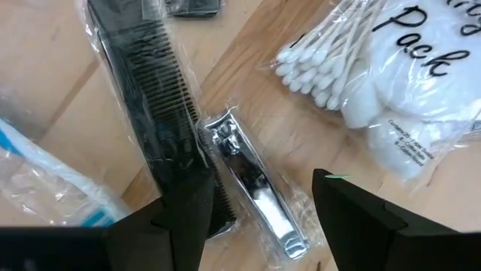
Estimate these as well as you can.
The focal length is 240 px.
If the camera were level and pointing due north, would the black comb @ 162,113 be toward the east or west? west
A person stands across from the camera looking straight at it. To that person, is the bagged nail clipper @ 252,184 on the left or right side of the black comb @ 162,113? left
